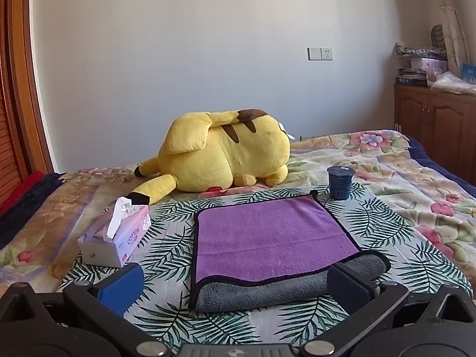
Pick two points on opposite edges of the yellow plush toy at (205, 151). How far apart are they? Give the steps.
Real span ≈ 21.3 cm
Endpoints: (200, 112), (211, 186)
Apparent span = √((211 - 200)² + (186 - 112)²) = 75 px
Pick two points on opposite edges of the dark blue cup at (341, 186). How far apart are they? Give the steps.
Real span ≈ 8.0 cm
Endpoints: (341, 166), (341, 200)
Apparent span = 200 - 166 = 34 px
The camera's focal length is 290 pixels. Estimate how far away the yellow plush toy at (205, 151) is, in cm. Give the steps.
Depth = focal length × real span / apparent span = 290 × 21.3 / 75 = 82.4 cm
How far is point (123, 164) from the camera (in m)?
1.803
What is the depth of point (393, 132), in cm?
106.9
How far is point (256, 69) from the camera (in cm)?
162.4
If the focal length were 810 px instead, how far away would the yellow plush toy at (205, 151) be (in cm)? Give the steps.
Depth = focal length × real span / apparent span = 810 × 21.3 / 75 = 230.0 cm
